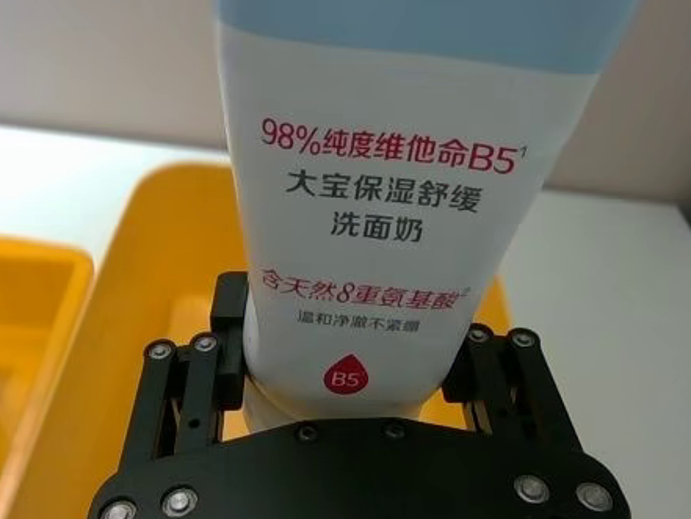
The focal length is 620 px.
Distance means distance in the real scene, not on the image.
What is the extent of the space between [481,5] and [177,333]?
0.34m

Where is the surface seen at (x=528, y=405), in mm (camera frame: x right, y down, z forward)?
(41, 33, 143)

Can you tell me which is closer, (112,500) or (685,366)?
(112,500)

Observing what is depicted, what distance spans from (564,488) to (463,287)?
39 mm

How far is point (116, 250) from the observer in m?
0.29

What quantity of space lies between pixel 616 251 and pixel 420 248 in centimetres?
44.8

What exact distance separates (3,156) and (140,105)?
4.31 inches

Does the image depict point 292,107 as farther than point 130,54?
No

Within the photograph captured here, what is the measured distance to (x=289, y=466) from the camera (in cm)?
11.5

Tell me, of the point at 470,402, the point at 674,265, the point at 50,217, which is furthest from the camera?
the point at 674,265

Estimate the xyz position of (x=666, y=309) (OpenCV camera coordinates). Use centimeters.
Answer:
(24.0, 3.7, 47.1)

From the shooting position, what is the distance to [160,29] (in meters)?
0.42

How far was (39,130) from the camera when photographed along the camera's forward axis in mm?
480

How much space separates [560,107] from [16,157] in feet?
1.53

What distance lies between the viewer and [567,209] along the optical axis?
0.53 metres

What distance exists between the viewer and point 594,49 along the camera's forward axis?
8.1 cm

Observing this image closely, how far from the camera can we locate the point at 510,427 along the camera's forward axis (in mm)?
135

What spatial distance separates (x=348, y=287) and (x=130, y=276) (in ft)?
0.75

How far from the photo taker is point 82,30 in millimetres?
417

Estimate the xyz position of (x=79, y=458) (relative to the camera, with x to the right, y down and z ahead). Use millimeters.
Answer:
(-110, 82, 255)

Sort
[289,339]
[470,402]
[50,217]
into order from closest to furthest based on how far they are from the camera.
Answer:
[289,339]
[470,402]
[50,217]

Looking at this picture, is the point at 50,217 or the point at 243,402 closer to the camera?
the point at 243,402

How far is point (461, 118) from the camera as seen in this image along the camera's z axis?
88 mm
